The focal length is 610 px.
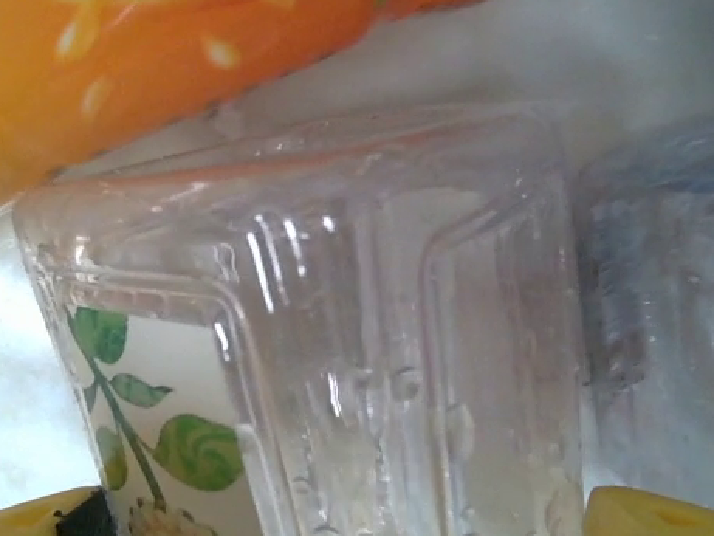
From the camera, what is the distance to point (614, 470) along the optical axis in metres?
0.141

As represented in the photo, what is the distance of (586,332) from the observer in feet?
0.426

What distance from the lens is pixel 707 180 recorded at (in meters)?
0.123

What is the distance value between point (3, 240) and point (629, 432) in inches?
5.38

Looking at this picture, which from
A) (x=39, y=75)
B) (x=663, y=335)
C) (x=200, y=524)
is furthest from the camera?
(x=663, y=335)

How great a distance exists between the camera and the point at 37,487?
0.121 metres

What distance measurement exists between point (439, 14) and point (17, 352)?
100 millimetres

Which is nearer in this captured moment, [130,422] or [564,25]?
[130,422]

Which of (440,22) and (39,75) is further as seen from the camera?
(440,22)

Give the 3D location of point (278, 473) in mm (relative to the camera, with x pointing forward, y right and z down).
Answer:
(76, -10, 26)

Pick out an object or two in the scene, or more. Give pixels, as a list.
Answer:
- clear ribbed bottle [364,375]

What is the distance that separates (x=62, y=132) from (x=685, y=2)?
0.112 meters

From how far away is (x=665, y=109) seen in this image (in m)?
0.120

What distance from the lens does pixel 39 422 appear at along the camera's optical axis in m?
0.118

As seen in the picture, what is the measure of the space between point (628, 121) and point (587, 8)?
0.075 feet

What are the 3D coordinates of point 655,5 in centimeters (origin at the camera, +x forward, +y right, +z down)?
(11.5, 5.6, -4.9)

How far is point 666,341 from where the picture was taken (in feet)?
0.437

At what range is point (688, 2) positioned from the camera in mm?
116
